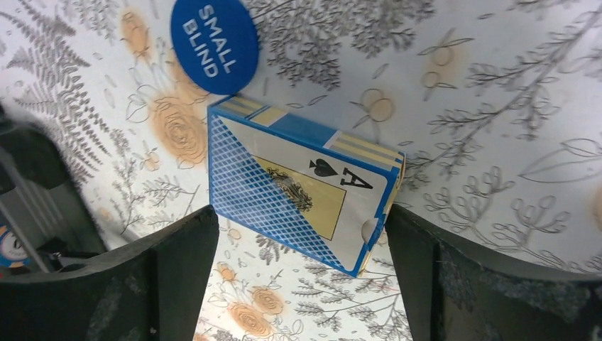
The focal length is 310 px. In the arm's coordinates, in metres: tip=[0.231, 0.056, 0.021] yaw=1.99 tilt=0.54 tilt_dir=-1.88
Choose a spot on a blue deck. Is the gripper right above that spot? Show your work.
Blue deck: pixel (294, 188)
Going straight down, the gripper lands at: (302, 211)
Error right in the picture ≈ 0.000 m
Error up in the picture ≈ 0.017 m
Picture right, in the arm's axes = (cos(yaw), sin(yaw)) = (cos(1.99), sin(1.99)) = (-0.407, 0.913)
Picture up, in the arm's axes = (-sin(yaw), cos(yaw)) = (-0.913, -0.407)
Move = error right · picture right + error up · picture up = 0.000 · (-0.407, 0.913) + 0.017 · (-0.913, -0.407) = (-0.016, -0.007) m
New position = tip + move = (0.231, 0.056) + (-0.016, -0.007) = (0.215, 0.049) m
Distance to move = √((-0.016)² + (-0.007)²) = 0.017 m
Lined up (within 0.02 m)? 0.017 < 0.02, so yes
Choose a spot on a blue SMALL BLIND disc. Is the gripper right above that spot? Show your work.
Blue SMALL BLIND disc: pixel (214, 45)
Going straight down, the gripper lands at: (302, 211)
Error right in the picture ≈ -0.050 m
Error up in the picture ≈ 0.072 m
Picture right, in the arm's axes = (cos(yaw), sin(yaw)) = (cos(1.99), sin(1.99)) = (-0.407, 0.913)
Picture up, in the arm's axes = (-sin(yaw), cos(yaw)) = (-0.913, -0.407)
Move = error right · picture right + error up · picture up = -0.050 · (-0.407, 0.913) + 0.072 · (-0.913, -0.407) = (-0.045, -0.075) m
New position = tip + move = (0.231, 0.056) + (-0.045, -0.075) = (0.186, -0.019) m
Distance to move = √((-0.045)² + (-0.075)²) = 0.087 m
Lined up (within 0.02 m)? 0.087 ≥ 0.02, so no
